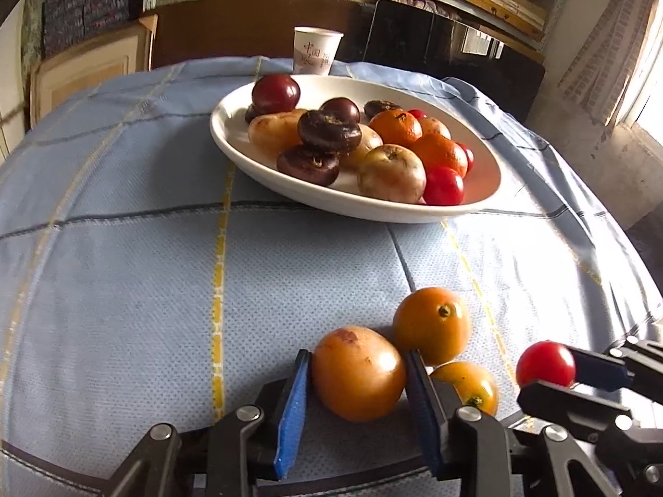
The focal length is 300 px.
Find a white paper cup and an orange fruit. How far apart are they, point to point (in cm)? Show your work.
White paper cup: at (315, 45), depth ~ 30.9 cm
Orange fruit: at (432, 321), depth ~ 12.3 cm
Offset in the image plane ~ 36.1 cm
Depth offset = 30.9 - 12.3 = 18.6 cm
Straight-line distance = sqrt(offset in the image plane**2 + depth offset**2) = sqrt(36.1**2 + 18.6**2) = 40.6 cm
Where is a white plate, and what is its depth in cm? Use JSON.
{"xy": [342, 197], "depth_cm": 15.0}
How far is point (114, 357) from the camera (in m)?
0.106
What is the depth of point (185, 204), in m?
0.170
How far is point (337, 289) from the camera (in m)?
0.160
